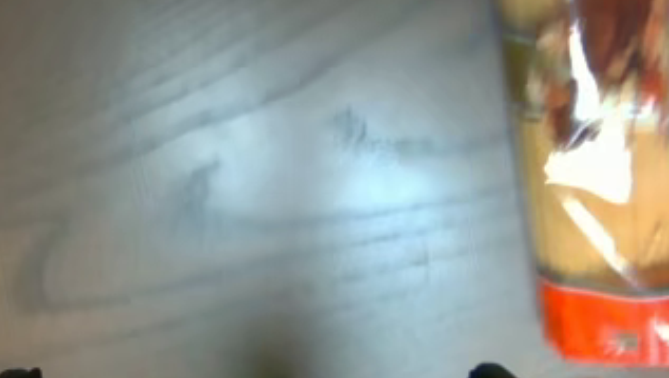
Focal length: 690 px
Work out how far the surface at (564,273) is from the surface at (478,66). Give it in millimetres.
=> 84 millimetres or so.
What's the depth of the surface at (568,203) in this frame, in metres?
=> The surface at (568,203) sits about 0.244 metres away.
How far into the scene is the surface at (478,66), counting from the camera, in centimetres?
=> Looks like 24.6 centimetres.
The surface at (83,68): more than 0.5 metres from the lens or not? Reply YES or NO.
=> NO
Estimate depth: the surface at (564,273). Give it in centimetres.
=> Around 26.5 centimetres.
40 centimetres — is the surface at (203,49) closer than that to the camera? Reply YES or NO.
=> YES
